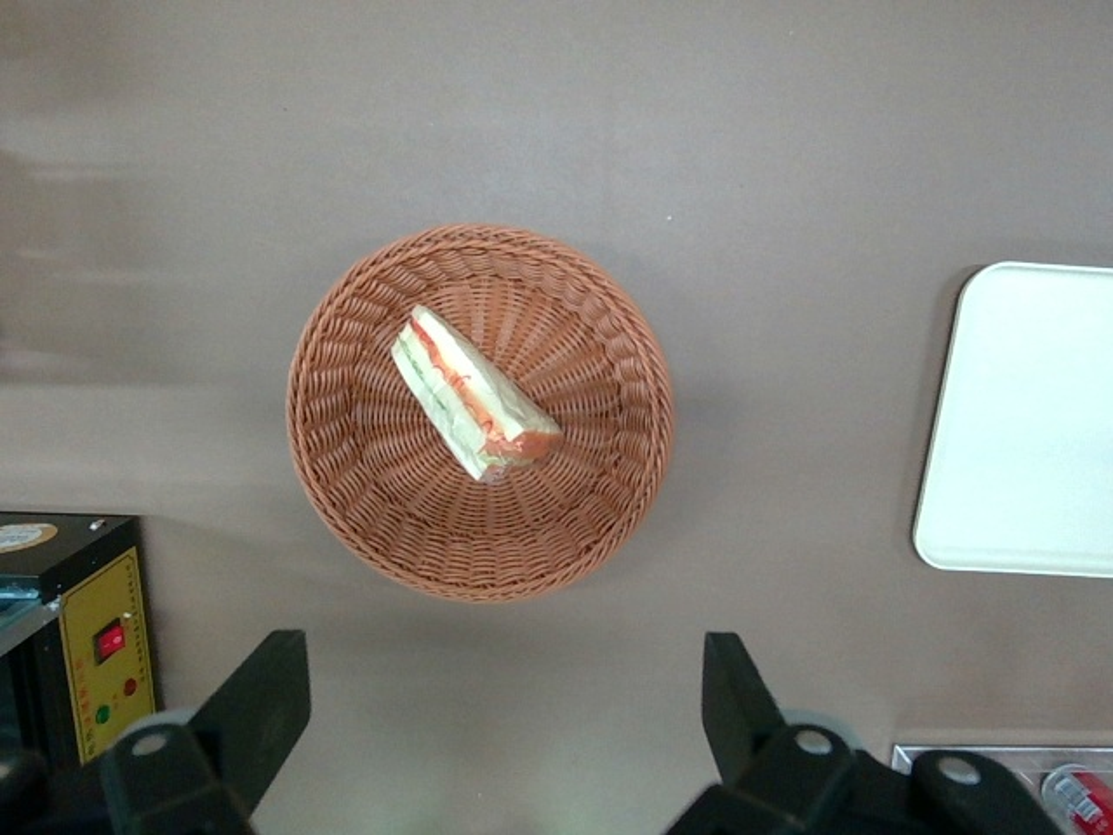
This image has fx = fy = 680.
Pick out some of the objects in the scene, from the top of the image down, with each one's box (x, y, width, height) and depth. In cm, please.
brown wicker basket: [287, 224, 386, 378], 56.3 cm
white rectangular tray: [913, 263, 200, 315], 58.0 cm
wrapped sandwich: [391, 306, 171, 176], 44.5 cm

